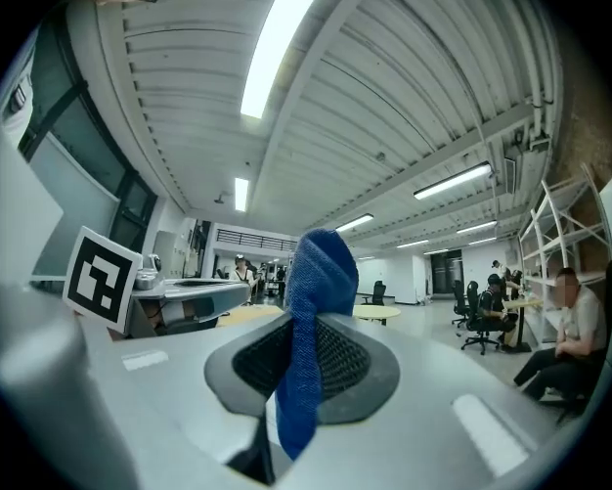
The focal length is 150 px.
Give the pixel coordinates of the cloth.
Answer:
(314,287)

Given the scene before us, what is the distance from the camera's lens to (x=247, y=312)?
1693 mm

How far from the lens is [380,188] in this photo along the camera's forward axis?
223.6 cm

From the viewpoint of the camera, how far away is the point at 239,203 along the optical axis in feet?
8.15

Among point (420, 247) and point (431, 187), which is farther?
point (420, 247)

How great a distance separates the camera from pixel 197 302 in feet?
0.40

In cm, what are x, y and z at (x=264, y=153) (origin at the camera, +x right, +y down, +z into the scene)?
(-56.7, -123.8, 174.4)

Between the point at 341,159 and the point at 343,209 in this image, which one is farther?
the point at 343,209

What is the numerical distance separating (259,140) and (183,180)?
1.93 meters

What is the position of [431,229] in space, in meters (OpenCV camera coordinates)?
(4.046, -0.476, 3.837)

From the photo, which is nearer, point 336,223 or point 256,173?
point 256,173

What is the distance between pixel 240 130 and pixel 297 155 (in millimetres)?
802

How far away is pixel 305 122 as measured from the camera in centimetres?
129.0

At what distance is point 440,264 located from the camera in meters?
4.29

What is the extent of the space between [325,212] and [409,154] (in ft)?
7.33

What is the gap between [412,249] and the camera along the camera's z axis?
15.200 ft

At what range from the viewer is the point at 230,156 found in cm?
177.9

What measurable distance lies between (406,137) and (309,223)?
3258 mm
